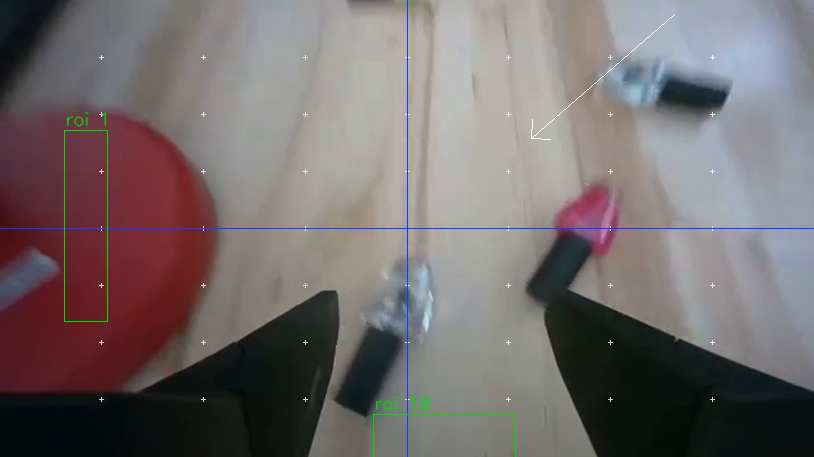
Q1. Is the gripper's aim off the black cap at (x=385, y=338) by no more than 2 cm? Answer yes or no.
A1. no

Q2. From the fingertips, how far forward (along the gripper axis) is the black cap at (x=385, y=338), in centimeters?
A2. around 4.0 cm

